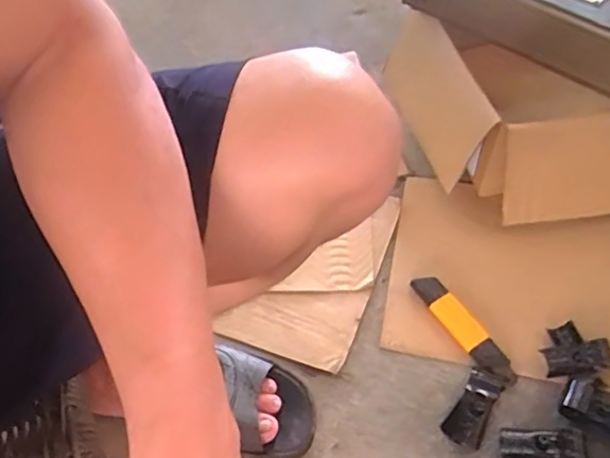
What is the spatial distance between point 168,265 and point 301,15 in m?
0.919

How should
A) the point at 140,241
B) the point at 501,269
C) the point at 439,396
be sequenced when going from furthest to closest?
1. the point at 501,269
2. the point at 439,396
3. the point at 140,241

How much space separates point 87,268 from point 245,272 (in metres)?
0.111

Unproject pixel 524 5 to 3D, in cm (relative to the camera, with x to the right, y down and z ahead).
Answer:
(26.2, -26.7, 73.6)

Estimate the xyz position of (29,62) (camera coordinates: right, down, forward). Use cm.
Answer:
(-14.3, -8.6, 30.5)

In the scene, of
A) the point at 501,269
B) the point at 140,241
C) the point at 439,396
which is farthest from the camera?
the point at 501,269

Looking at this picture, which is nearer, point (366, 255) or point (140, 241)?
point (140, 241)

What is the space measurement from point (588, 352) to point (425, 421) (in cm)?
19.4

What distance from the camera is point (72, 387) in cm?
48.5

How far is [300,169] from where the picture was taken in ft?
1.161

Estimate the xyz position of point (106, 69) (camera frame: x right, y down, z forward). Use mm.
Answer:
(-107, -86, 320)

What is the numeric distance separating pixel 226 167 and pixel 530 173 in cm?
52.7

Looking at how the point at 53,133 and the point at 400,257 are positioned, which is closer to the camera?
the point at 53,133

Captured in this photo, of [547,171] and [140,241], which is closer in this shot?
[140,241]

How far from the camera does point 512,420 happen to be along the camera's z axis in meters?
0.659

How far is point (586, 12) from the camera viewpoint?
696 mm

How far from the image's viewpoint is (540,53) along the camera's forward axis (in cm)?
75.3

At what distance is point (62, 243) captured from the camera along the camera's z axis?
1.066 feet

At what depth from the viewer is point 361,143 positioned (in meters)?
0.352

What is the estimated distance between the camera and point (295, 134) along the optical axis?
0.356m

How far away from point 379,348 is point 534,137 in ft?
1.009

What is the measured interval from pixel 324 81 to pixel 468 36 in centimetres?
54.6

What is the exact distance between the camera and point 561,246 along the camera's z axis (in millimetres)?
753
